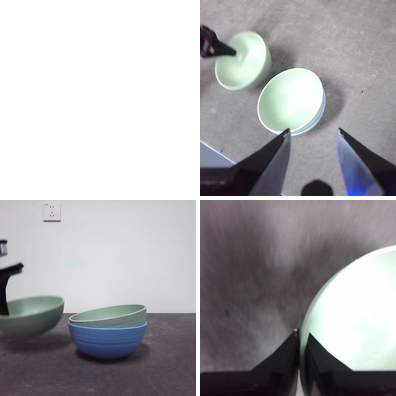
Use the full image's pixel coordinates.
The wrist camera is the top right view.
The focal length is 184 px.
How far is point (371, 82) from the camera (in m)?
0.406
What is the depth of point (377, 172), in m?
0.072
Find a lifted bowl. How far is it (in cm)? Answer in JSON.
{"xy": [242, 61], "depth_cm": 47.0}
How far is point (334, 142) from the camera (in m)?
0.367
